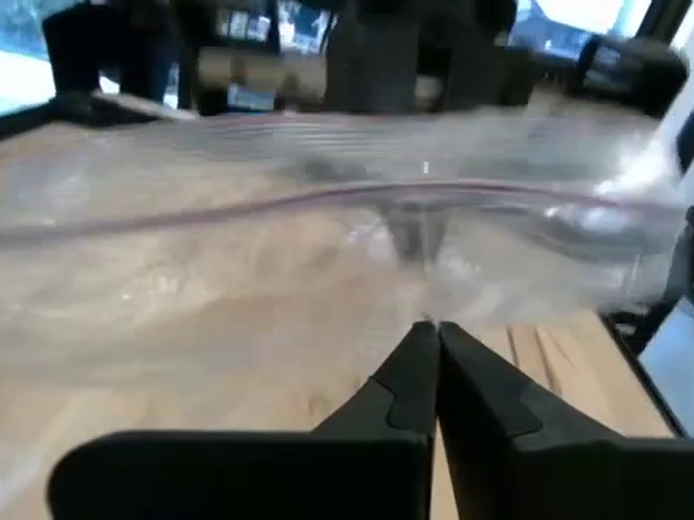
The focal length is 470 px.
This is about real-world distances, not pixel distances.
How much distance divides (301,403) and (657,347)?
2171 millimetres

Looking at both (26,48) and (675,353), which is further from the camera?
(26,48)

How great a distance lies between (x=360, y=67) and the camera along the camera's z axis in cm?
16.4

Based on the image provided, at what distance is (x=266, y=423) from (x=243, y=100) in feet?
0.70

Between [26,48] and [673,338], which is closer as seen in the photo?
[673,338]

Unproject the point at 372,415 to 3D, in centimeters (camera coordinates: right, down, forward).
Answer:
(0.4, 2.1, 6.3)

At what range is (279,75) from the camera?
0.591 feet

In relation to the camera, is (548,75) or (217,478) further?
(548,75)

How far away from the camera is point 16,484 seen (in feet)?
0.84

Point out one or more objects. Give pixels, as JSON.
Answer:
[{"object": "zip strip", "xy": [288, 205]}]

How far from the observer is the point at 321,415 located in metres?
0.33

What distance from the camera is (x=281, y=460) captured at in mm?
35

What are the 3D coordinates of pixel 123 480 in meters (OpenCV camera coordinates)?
(-0.017, 0.017, 0.036)

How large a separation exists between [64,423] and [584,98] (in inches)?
12.75

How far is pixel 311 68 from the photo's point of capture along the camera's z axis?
0.568ft

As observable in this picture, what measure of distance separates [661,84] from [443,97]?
0.262 ft

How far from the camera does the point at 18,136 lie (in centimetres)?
61.2

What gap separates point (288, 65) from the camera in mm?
177
